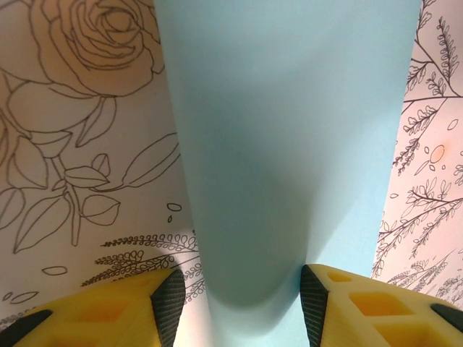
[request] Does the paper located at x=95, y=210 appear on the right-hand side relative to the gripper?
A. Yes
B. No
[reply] B
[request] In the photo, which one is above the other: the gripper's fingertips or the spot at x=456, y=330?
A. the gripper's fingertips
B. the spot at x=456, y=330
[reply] A
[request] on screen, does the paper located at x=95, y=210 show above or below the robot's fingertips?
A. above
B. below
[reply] A
